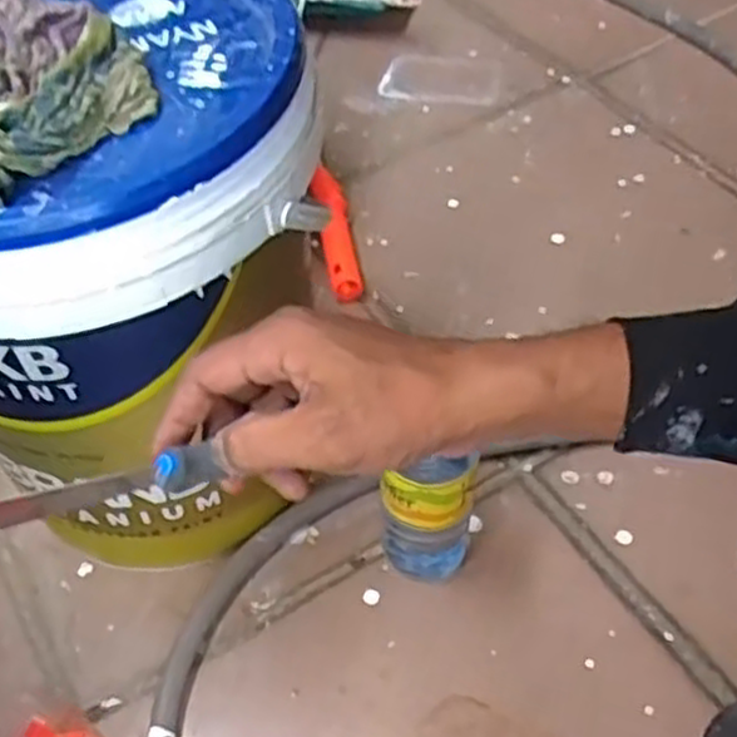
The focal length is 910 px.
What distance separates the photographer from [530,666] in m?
0.663

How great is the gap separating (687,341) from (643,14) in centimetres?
90.2

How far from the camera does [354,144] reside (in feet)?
3.437

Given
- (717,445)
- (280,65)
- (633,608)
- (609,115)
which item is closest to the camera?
(717,445)

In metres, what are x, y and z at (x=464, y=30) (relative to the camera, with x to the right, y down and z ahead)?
(0.120, -0.427, 1.180)

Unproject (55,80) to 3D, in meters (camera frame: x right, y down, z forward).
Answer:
(-0.160, -0.146, 0.460)

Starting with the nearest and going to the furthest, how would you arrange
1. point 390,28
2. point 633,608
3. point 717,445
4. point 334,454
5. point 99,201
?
point 334,454 → point 717,445 → point 99,201 → point 633,608 → point 390,28

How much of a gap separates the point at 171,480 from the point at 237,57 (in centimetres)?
26.5

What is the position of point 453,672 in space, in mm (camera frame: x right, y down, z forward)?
(61, 222, 662)

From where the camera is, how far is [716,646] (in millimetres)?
667

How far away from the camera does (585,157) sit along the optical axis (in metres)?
1.003

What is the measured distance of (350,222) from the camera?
944 millimetres

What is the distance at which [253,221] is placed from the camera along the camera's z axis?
49.1 cm

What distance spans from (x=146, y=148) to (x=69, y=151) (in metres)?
0.039

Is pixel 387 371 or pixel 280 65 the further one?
pixel 280 65

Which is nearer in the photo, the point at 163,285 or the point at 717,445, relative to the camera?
the point at 717,445

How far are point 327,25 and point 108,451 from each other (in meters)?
0.784

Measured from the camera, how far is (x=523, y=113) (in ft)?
3.491

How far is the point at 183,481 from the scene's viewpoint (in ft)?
1.292

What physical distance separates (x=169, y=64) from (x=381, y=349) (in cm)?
25.7

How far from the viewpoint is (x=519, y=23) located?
1182mm

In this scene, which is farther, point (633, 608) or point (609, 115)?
point (609, 115)

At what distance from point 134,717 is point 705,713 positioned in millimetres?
400
